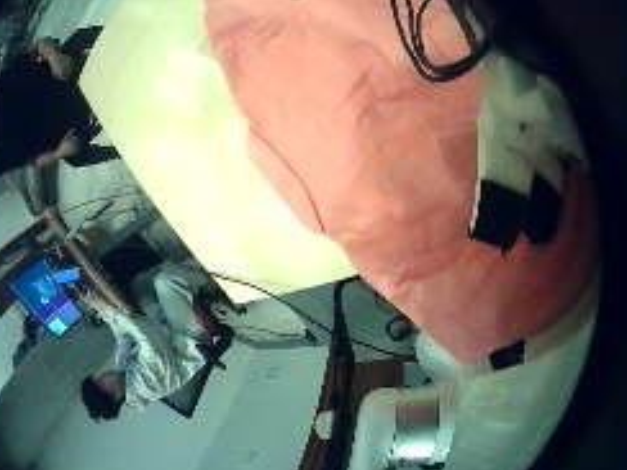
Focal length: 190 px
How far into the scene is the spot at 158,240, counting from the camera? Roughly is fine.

~138 centimetres.

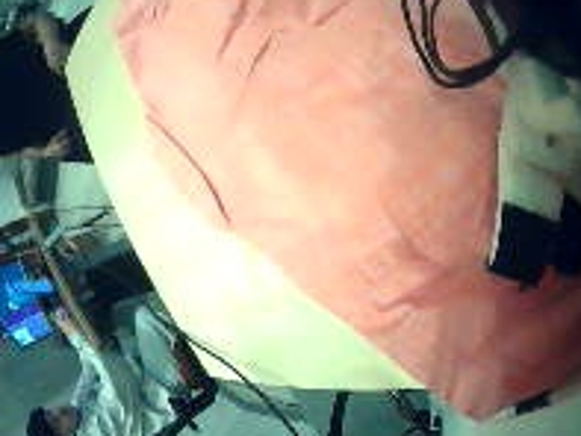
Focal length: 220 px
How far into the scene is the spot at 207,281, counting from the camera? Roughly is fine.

~26 centimetres.

